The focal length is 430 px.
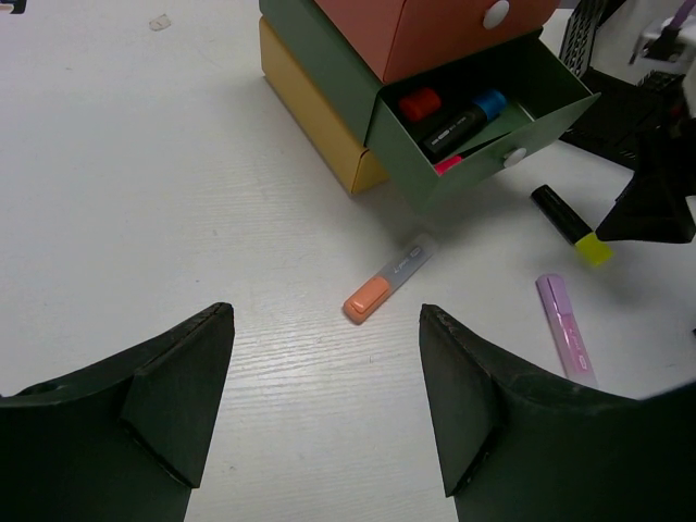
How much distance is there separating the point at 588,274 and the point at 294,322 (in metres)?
0.314

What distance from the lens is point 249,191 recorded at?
0.438 metres

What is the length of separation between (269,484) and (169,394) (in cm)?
27.3

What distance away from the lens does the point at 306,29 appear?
36.9cm

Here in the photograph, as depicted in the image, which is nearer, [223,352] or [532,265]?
[223,352]

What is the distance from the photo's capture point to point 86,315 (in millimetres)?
365

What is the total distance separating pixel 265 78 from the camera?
1.665ft

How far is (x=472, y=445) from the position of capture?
8.8 cm

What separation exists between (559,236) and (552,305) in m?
0.093

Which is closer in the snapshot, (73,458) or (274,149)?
(73,458)

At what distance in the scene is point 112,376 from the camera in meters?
0.083

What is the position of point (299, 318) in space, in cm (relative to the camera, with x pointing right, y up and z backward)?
(-3.6, -4.8, -38.8)

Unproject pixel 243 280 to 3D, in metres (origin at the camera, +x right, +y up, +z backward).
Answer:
(-0.090, -0.014, -0.397)

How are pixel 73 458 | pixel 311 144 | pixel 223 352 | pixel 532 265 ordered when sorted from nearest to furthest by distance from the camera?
pixel 73 458 < pixel 223 352 < pixel 532 265 < pixel 311 144

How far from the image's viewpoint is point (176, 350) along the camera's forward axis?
3.93 inches

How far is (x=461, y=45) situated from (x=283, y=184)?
213 mm

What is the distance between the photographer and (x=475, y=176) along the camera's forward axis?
35.8 centimetres
